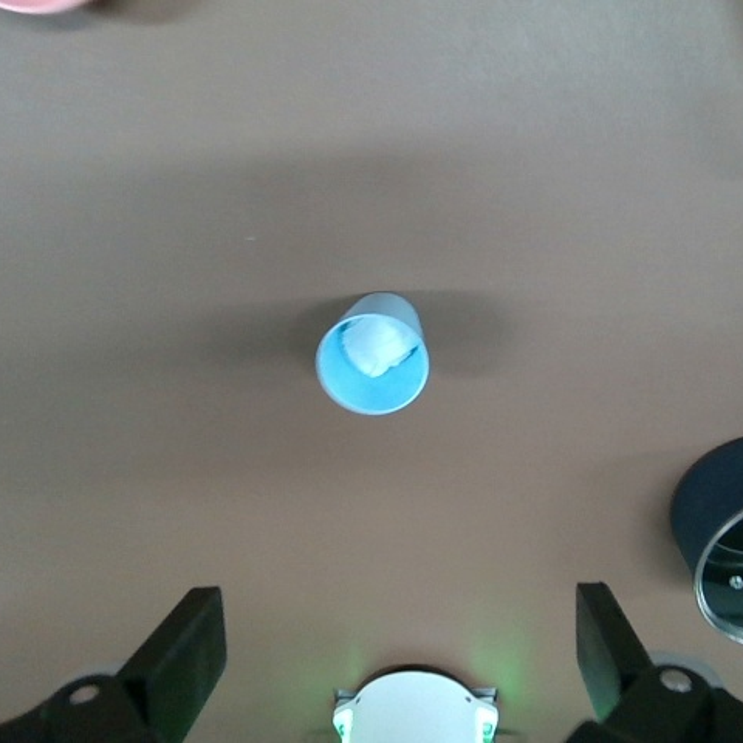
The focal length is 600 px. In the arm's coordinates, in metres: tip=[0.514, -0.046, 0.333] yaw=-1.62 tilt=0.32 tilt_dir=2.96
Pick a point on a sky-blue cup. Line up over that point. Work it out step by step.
Sky-blue cup: pixel (384, 318)
Going straight down, the gripper lands at: (442, 269)
Offset right in the image ≈ -0.040 m
Offset up in the image ≈ -0.021 m
Image right, in the arm's axes = (cos(yaw), sin(yaw)) = (cos(-1.62), sin(-1.62)) = (-0.049, -0.999)
Image up, in the arm's axes = (-sin(yaw), cos(yaw)) = (0.999, -0.049)
Move = offset right * image right + offset up * image up = -0.040 * (-0.049, -0.999) + (-0.021) * (0.999, -0.049) = (-0.019, 0.041) m
Goal = tip + move = (0.514, -0.046) + (-0.019, 0.041) = (0.495, -0.005) m
Length of the move = sqrt((-0.019)^2 + 0.041^2) = 0.045 m
Lined up before moving (within 0.02 m)? 0.045 >= 0.02, so no
